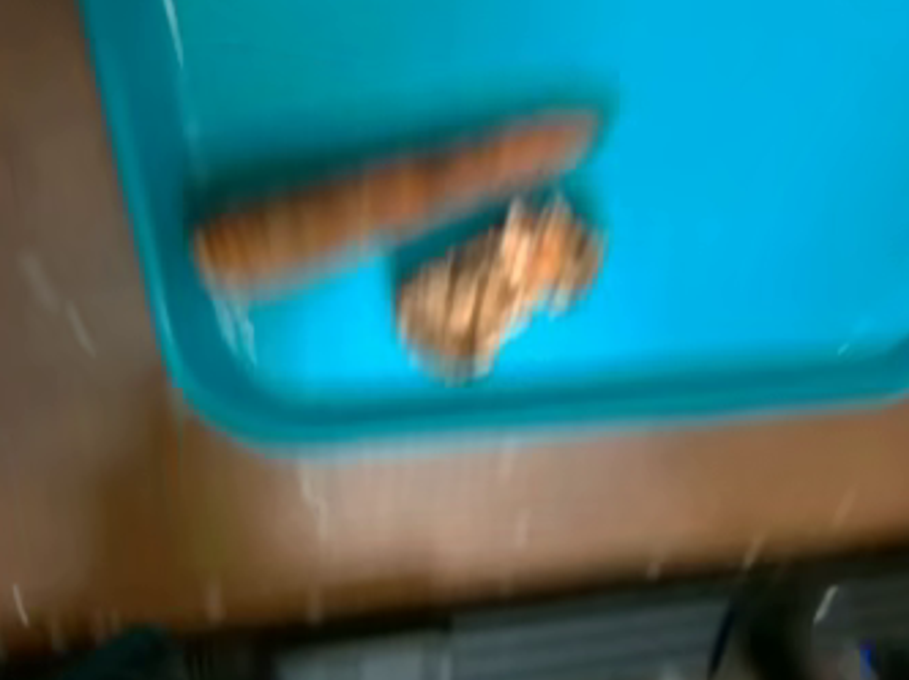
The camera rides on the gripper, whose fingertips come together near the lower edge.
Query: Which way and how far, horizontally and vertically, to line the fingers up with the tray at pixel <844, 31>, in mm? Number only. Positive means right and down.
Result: +95, -43
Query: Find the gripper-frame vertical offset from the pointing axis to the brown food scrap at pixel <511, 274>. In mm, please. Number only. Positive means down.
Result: +26
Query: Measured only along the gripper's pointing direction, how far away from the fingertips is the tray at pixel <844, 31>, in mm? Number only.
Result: 217
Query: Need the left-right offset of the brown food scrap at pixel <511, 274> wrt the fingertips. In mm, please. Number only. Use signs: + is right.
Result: -7
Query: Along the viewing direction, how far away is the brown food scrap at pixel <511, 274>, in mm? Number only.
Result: 274
